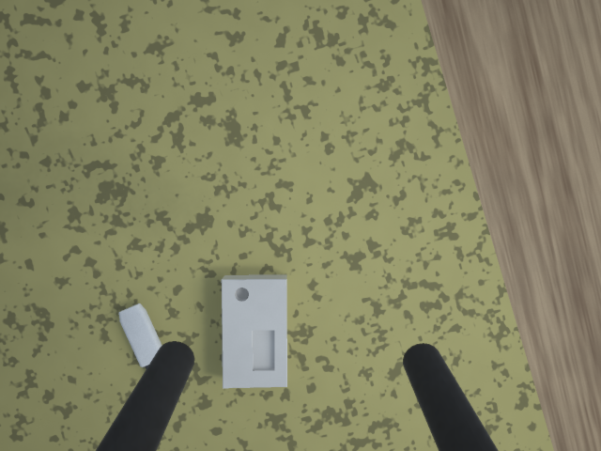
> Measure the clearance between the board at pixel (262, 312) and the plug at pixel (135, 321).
38 mm
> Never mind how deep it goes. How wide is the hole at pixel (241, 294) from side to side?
9 mm
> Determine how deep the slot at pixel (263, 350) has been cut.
3 mm
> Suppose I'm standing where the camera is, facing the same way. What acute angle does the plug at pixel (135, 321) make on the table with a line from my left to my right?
67°
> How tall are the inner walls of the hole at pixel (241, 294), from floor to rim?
6 mm
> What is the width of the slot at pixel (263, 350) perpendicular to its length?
14 mm
